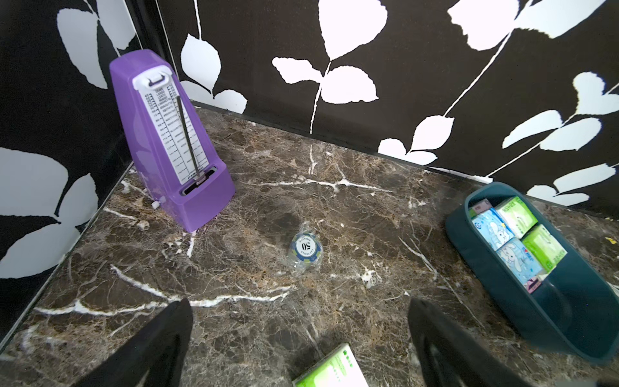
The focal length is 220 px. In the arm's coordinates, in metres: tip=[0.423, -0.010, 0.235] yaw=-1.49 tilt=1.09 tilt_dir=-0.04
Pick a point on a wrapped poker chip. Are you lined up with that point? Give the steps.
Wrapped poker chip: at (305, 247)
Going straight down, the gripper lands at: (267, 335)
Error right in the image ~ 0.037 m
Error up in the image ~ 0.089 m
Image right, in the arm's axes = (cos(yaw), sin(yaw)) = (cos(-1.49), sin(-1.49)) = (0.081, -0.997)
Image up, in the arm's axes = (-sin(yaw), cos(yaw)) = (0.997, 0.081)
Move = error right * image right + error up * image up = 0.037 * (0.081, -0.997) + 0.089 * (0.997, 0.081) = (0.092, -0.030) m
New position = tip + move = (0.423, -0.010) + (0.092, -0.030) = (0.515, -0.040) m
Length of the move = sqrt(0.092**2 + (-0.030)**2) = 0.097 m
Lined up (within 0.02 m)? 0.097 >= 0.02, so no
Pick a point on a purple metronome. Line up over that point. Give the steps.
Purple metronome: at (168, 134)
Going straight down, the gripper lands at: (267, 335)
Error right in the image ~ -0.125 m
Error up in the image ~ 0.156 m
Image right, in the arm's axes = (cos(yaw), sin(yaw)) = (cos(-1.49), sin(-1.49)) = (0.081, -0.997)
Image up, in the arm's axes = (-sin(yaw), cos(yaw)) = (0.997, 0.081)
Move = error right * image right + error up * image up = -0.125 * (0.081, -0.997) + 0.156 * (0.997, 0.081) = (0.145, 0.137) m
New position = tip + move = (0.423, -0.010) + (0.145, 0.137) = (0.568, 0.127) m
Length of the move = sqrt(0.145**2 + 0.137**2) = 0.199 m
Already lined up (within 0.02 m)? 0.199 >= 0.02, so no
